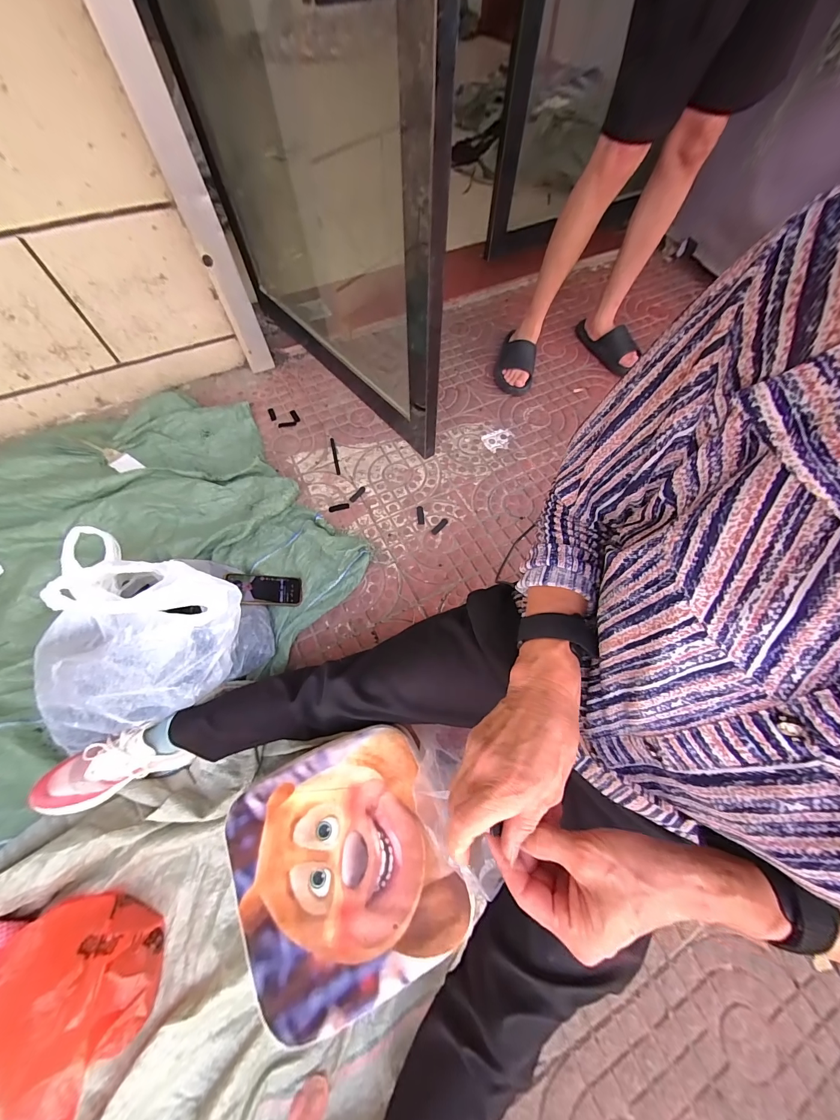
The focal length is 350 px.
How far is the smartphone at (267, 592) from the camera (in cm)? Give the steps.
Opposite edges: (223, 579), (302, 584)
Real span across the line of sight ≈ 18.2 cm
Apparent span = √((302 − 223)² + (584 − 579)²) = 79 px
Distance = focal length × real span ÷ apparent span = 350 × 18.2 ÷ 79 = 80.6 cm
